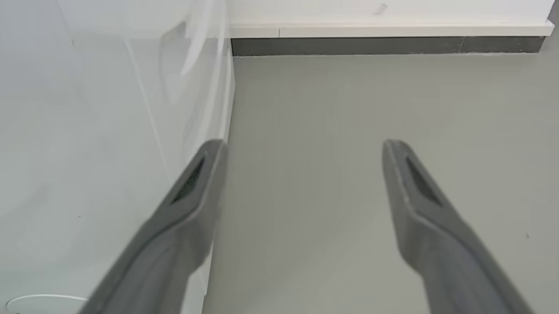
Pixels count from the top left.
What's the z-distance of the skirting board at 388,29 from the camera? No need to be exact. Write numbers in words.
thirty-one inches
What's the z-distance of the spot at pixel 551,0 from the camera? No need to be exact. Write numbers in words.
twenty-nine inches
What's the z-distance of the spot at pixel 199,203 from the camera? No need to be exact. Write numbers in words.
three inches
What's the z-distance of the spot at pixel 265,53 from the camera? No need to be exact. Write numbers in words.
thirty-four inches
